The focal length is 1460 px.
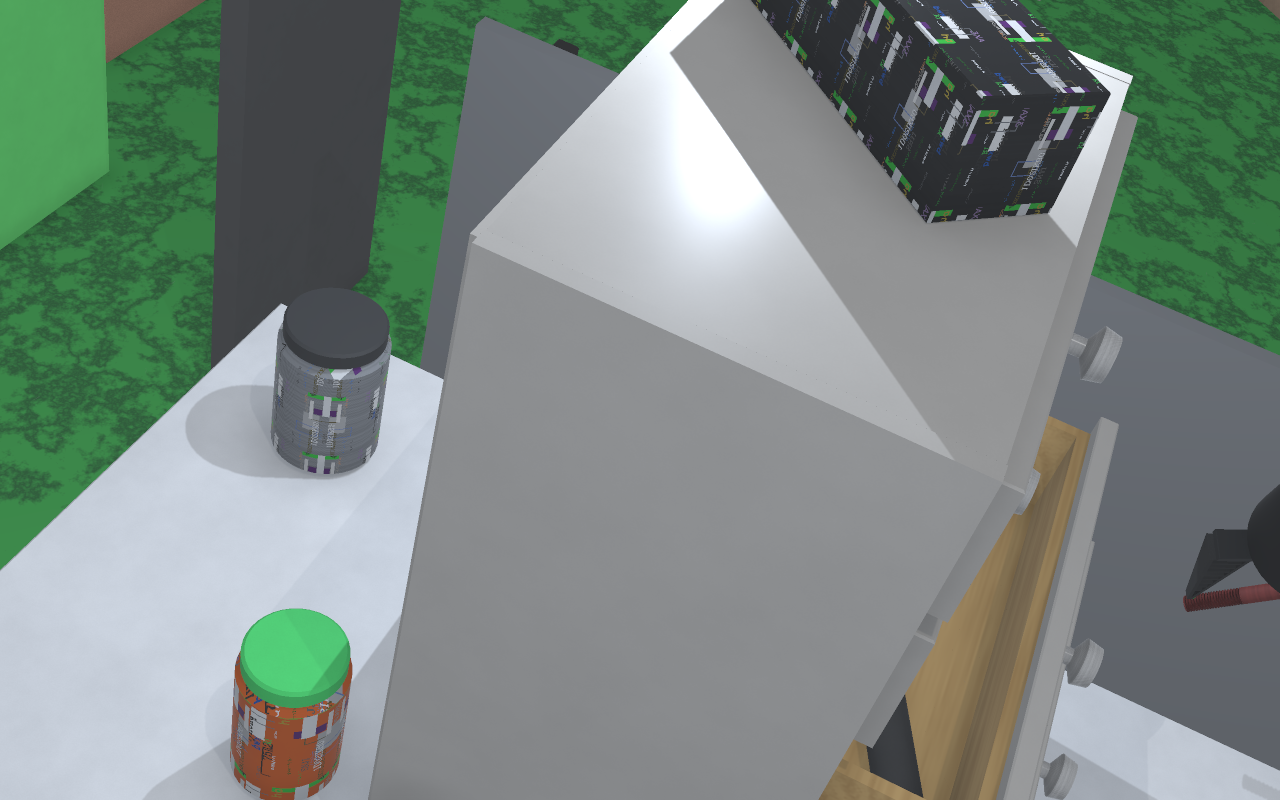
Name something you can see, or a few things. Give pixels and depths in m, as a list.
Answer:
- jar (330, 380): 1.036 m

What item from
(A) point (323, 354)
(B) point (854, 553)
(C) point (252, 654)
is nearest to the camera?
(B) point (854, 553)

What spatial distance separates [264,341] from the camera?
119.8 centimetres

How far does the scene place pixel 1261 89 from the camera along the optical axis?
3956 millimetres

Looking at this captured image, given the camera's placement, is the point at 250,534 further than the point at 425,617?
Yes

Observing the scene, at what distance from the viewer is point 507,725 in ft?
2.446

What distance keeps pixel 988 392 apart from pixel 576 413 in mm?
164

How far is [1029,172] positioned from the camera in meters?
0.645

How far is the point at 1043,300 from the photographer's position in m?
0.622

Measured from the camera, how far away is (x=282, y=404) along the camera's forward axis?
1.071m

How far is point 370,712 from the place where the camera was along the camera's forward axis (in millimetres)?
972

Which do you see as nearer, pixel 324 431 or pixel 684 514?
pixel 684 514

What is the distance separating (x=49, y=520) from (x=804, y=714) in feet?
5.553

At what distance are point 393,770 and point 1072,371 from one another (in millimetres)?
824

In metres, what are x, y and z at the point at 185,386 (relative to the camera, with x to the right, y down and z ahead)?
(-0.722, -0.021, 2.316)

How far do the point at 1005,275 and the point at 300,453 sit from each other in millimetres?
625

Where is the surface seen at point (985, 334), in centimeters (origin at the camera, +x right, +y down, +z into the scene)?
(14.1, -2.7, 59.6)

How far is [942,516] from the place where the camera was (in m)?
0.553
